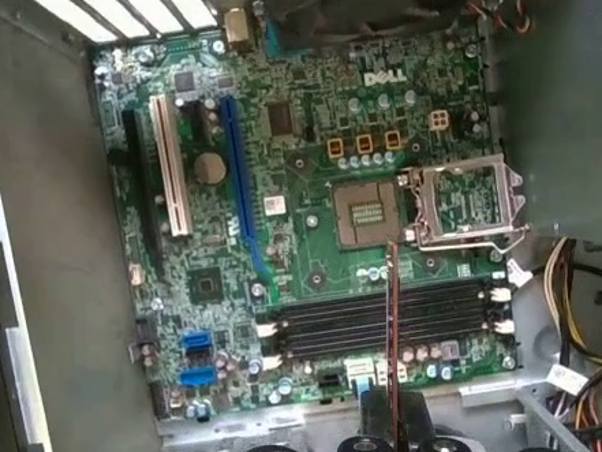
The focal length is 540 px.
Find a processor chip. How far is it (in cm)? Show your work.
Position in the image: (367, 210)
Edges: (363, 183), (371, 246)
Size in pixels = √((371 - 363)² + (246 - 183)²) = 64 px
Physical size ≈ 4.1 cm
Depth = focal length · physical size / size in pixels = 540 · 4.1 / 64 = 34.6 cm
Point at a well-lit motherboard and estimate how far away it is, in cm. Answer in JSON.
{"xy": [269, 172], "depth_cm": 34.7}
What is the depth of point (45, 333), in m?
0.26
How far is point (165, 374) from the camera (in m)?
0.36
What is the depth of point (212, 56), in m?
0.34
